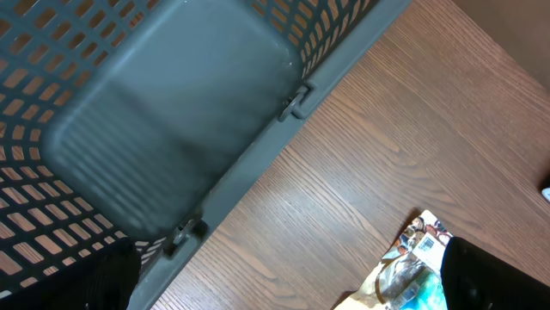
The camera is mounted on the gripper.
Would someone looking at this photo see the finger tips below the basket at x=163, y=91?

yes

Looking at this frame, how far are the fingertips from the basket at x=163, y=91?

36.4 cm

